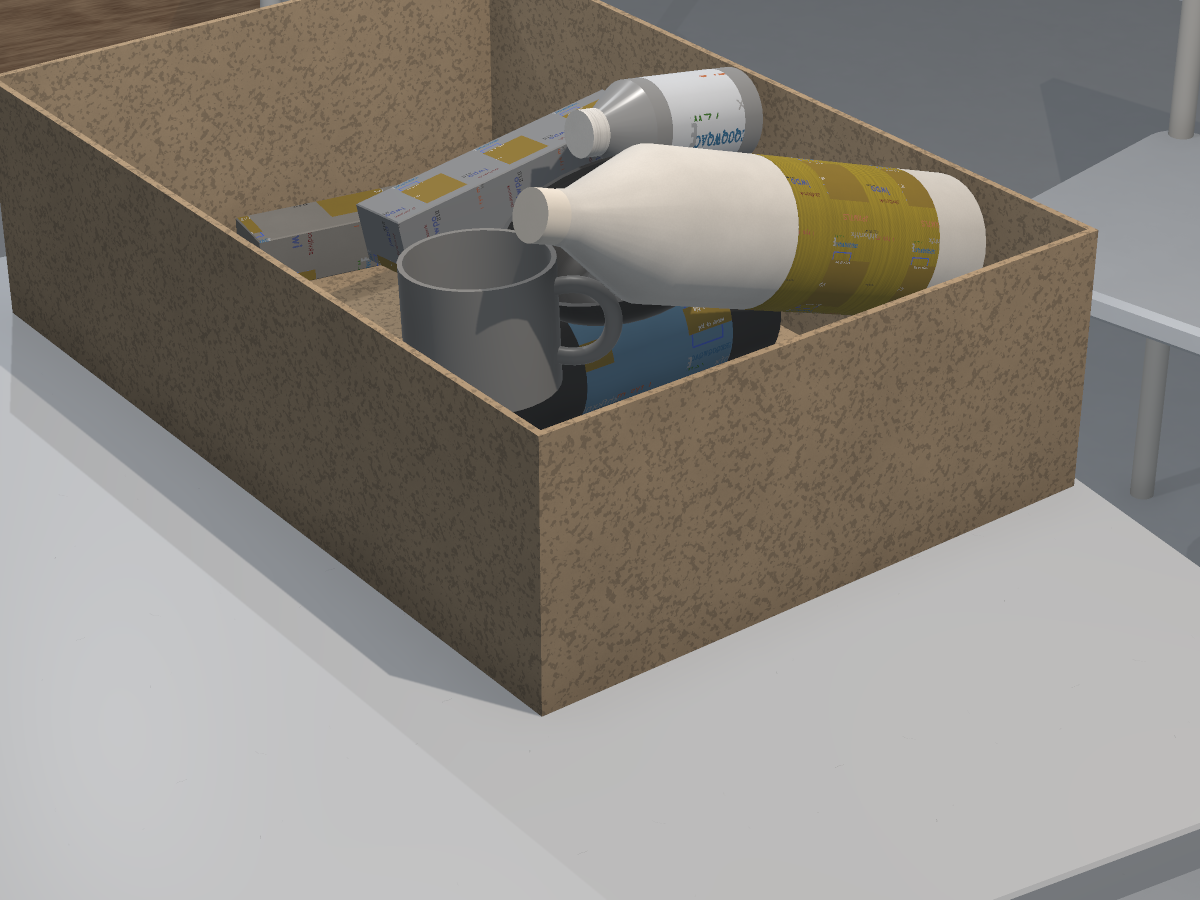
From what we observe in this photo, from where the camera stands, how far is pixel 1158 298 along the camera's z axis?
2.790 m

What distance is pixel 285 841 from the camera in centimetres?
141.1

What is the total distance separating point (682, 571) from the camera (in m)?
1.529

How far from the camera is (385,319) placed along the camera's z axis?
1.904 metres

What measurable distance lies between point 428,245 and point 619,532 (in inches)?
9.01

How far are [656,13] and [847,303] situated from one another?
3.192m

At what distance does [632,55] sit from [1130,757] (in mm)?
682

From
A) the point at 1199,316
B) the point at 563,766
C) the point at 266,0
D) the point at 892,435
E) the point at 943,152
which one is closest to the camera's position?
the point at 563,766

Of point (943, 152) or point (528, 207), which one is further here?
point (943, 152)

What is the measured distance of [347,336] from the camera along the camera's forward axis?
1.550 metres

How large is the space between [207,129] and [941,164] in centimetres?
53.2

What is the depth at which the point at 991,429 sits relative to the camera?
164.6 cm

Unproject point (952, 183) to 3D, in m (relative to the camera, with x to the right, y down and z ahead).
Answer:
(0.208, -0.158, 1.681)

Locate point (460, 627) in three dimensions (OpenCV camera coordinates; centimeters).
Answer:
(-7.6, 9.7, 154.7)

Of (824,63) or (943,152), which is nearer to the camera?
(943,152)

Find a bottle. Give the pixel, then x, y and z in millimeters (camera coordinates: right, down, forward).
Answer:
[757, 230], at (86, -120, 1553)

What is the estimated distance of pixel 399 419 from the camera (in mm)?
1532

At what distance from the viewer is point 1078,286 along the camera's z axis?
1.643 m
